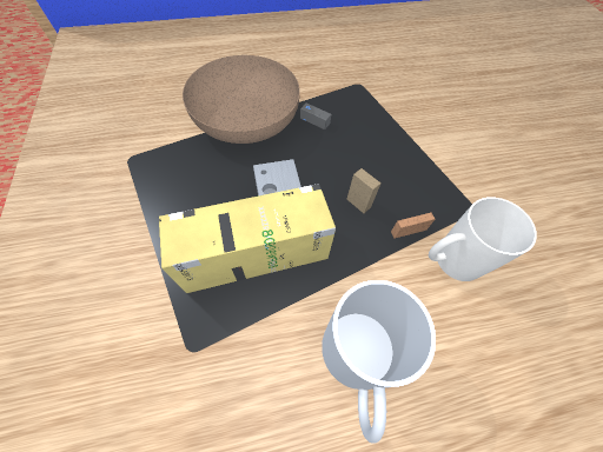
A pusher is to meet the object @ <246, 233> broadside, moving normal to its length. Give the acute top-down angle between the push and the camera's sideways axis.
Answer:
Approx. 71°
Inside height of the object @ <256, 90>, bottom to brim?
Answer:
Approx. 5.6 cm
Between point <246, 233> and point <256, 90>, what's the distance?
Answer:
Approx. 35.5 cm
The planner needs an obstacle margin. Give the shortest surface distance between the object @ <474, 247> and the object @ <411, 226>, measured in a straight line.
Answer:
Approx. 2.4 cm
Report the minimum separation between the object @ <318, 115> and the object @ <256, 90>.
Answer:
Approx. 1.1 cm
